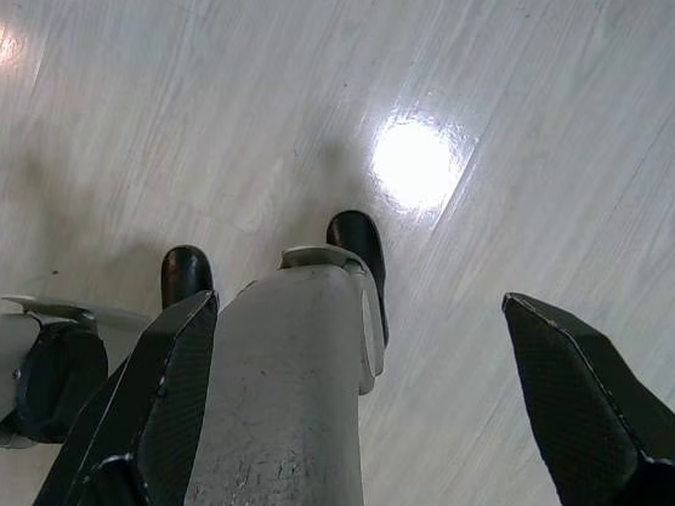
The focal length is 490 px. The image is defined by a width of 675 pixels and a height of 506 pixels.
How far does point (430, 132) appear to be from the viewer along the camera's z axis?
0.621 metres

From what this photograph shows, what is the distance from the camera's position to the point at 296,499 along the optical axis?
11.8 cm

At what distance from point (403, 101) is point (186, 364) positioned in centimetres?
58.2

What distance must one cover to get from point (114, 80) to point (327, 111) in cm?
28.6

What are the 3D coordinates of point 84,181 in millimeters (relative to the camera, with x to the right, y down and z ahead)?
(-346, -98, 658)

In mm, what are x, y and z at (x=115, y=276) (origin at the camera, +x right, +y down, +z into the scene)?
(-308, 32, 673)

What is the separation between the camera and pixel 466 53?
604 mm

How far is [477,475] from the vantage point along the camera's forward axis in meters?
0.686

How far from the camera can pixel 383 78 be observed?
61.6 cm

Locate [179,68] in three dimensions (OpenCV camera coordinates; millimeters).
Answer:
(-207, -241, 629)

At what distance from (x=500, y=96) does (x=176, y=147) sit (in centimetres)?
42.0

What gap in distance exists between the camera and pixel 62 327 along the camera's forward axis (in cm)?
35.0

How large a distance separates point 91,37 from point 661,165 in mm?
743

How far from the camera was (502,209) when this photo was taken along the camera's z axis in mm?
630

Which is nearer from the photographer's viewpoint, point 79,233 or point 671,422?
point 671,422

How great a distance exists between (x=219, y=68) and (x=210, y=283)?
0.282 m

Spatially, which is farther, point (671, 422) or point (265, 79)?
point (265, 79)

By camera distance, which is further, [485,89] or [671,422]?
[485,89]

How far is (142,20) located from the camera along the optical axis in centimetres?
62.3

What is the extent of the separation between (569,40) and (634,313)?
1.155ft

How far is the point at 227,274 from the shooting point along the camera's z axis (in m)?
0.664
